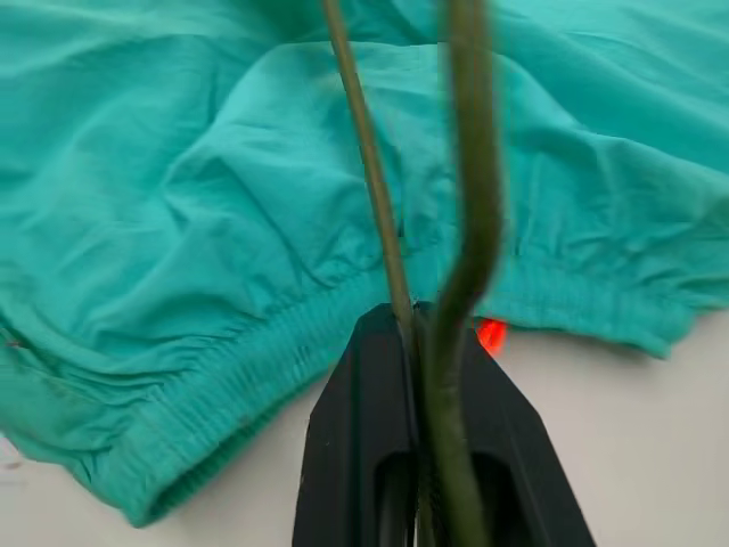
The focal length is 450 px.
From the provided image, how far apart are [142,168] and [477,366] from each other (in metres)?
0.112

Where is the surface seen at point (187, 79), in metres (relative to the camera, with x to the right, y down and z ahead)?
(-0.055, -0.062, 0.143)

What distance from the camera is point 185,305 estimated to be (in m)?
0.108

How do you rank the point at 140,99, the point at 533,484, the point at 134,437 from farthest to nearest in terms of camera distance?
the point at 140,99
the point at 134,437
the point at 533,484

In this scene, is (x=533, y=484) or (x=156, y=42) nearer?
(x=533, y=484)

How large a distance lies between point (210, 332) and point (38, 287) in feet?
0.162

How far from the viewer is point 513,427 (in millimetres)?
64

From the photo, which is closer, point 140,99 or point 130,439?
point 130,439

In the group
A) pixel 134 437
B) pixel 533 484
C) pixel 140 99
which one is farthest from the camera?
pixel 140 99

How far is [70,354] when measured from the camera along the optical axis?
0.108m

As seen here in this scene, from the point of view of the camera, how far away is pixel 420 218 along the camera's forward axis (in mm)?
116

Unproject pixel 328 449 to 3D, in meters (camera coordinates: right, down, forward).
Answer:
(-0.004, 0.024, 0.062)

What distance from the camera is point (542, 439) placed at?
6.4 centimetres

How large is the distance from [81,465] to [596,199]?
0.490 feet

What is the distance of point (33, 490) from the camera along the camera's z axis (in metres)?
0.124

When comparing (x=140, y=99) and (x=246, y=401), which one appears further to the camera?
(x=140, y=99)

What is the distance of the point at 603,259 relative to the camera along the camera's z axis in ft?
0.417

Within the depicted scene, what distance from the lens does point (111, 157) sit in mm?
132

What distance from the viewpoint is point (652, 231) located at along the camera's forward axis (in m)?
0.125

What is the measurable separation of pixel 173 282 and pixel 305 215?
35 millimetres

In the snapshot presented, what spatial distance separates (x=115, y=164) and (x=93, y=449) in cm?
7.9

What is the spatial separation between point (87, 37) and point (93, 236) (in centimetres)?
7.5

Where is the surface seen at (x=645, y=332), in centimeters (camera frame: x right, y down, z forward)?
(8.2, 1.7, 12.7)
